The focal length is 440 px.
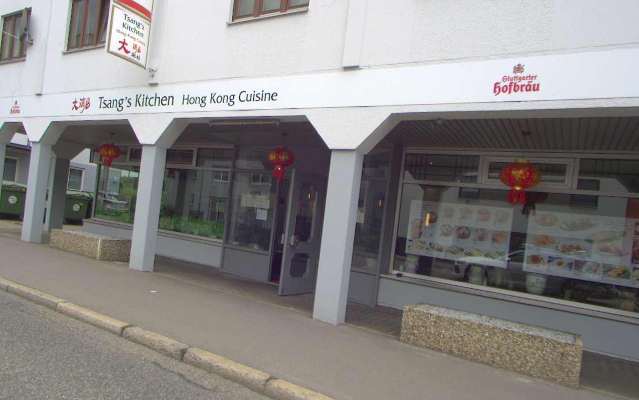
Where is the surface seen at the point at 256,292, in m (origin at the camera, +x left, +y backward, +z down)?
(1.20, -8.17, 1.68)

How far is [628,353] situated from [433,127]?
4332 mm

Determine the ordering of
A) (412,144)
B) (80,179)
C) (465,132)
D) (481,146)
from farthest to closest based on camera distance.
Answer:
(80,179), (412,144), (481,146), (465,132)

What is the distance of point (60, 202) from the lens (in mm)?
14597

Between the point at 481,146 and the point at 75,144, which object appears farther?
the point at 75,144

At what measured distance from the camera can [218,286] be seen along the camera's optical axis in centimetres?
811

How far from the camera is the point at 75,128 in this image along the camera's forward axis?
1151 cm

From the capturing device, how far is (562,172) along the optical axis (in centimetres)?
905

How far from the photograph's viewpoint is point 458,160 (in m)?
8.98

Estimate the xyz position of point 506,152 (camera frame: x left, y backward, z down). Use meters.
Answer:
(-3.24, -7.86, -0.79)

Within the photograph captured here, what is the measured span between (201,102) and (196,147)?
383 cm

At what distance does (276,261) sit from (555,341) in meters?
6.88

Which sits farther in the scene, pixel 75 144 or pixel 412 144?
pixel 75 144

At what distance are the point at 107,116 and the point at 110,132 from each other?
93.6 inches

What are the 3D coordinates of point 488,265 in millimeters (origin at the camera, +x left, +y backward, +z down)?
(-2955, -7814, 1110)

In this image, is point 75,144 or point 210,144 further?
point 75,144

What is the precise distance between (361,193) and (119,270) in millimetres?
4985

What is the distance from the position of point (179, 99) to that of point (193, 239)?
4.09m

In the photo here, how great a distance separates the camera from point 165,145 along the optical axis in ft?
28.3

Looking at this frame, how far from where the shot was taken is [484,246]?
7927mm

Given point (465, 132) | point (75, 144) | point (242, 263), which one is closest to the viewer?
point (465, 132)

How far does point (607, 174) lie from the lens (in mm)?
8640

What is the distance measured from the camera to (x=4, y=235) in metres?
11.4
